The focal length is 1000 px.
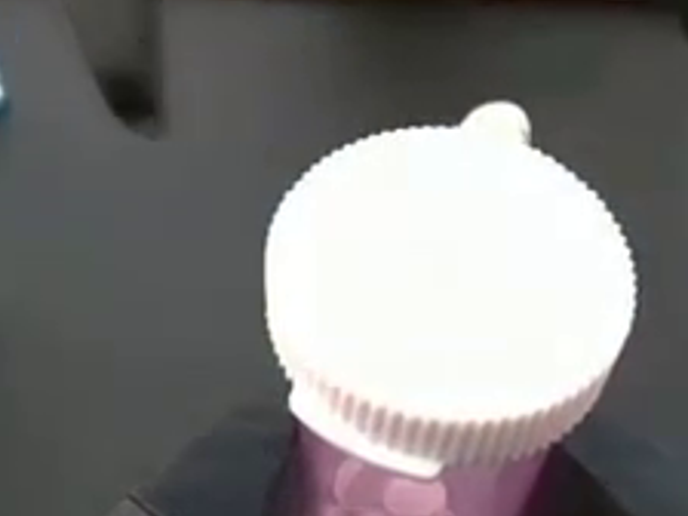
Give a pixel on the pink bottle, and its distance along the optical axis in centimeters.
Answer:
[425,422], 6.6 centimeters

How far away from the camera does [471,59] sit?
0.444 meters

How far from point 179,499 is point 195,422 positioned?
259mm

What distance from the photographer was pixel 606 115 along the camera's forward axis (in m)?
0.419

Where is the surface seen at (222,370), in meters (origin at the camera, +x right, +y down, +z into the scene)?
(-0.042, 0.039, 0.342)

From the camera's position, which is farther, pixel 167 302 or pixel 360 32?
pixel 360 32

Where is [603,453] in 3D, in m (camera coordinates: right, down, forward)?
(0.022, 0.016, 0.084)

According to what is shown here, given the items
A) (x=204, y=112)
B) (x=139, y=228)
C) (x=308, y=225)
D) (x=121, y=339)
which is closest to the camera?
(x=308, y=225)

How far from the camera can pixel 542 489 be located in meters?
0.092

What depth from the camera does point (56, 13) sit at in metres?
0.475

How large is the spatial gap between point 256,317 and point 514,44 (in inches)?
7.26

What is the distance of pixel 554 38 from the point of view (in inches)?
17.78

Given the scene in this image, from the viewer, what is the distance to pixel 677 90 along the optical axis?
0.428 meters

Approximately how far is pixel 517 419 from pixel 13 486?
0.282 metres

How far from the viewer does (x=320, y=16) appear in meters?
0.467

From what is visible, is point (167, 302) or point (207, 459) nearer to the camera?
point (207, 459)

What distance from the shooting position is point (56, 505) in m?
0.310
